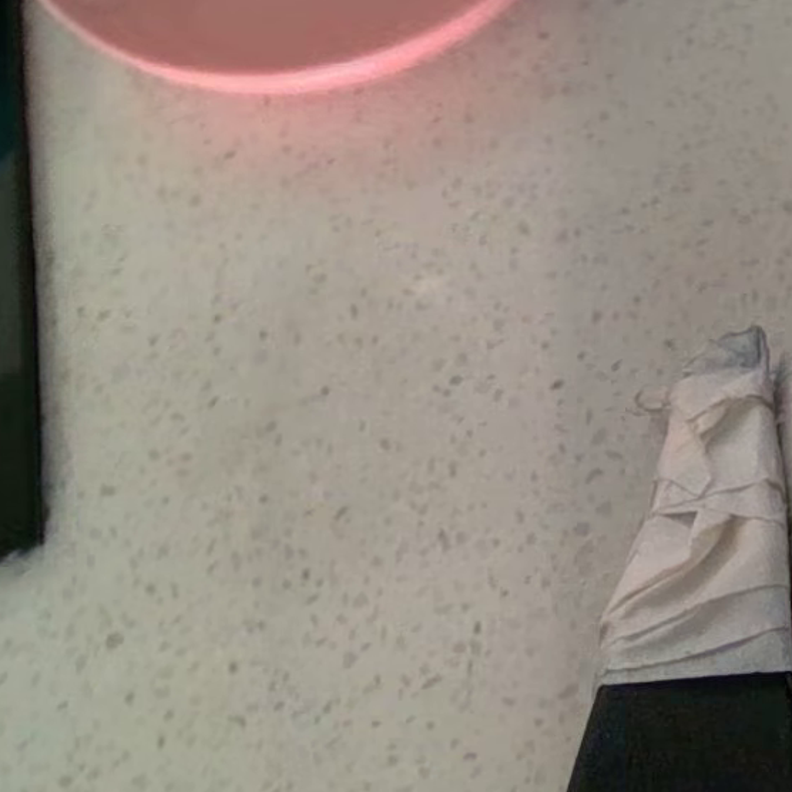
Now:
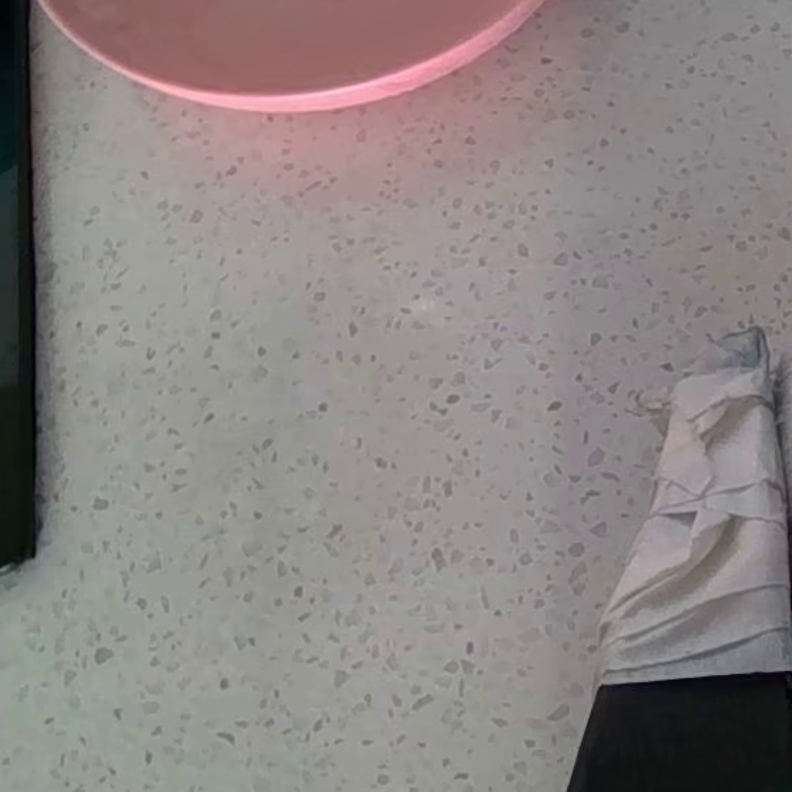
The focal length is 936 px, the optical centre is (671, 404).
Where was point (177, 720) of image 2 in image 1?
[188, 703]
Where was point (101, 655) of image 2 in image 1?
[112, 641]
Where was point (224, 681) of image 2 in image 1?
[234, 664]
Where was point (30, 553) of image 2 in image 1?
[39, 540]
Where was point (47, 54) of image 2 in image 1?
[40, 38]
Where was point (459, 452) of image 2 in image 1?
[463, 433]
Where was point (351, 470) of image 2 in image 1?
[355, 453]
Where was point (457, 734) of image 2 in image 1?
[466, 714]
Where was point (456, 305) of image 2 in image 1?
[457, 285]
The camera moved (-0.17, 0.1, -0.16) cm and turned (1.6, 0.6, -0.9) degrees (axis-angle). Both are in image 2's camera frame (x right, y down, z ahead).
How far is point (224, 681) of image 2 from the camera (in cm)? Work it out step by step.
In image 1: (234, 664)
Lens distortion: small
Without the rotation = (234, 664) rotated by (-1.6, -0.6, 0.9) degrees = (214, 687)
Disparity in x = 214 - 224 = -10 px
Pixels from centre = 214 - 671 = -457 px
Depth = (focal length * move right - pixels from centre * move ahead) / disparity = (936 * (-0.17) - (-457) * (-0.16)) / (-10) = (-159.12 - 73.12) / (-10) = -232.24 / (-10) = 23.2 cm
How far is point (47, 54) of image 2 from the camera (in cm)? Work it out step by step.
In image 1: (40, 38)
Lens distortion: small
Without the rotation = (40, 38) rotated by (-1.6, -0.6, 0.9) degrees = (38, 55)
Disparity in x = 38 - 47 = -9 px, too small to triangulate
Estimated depth: about 32.0 cm
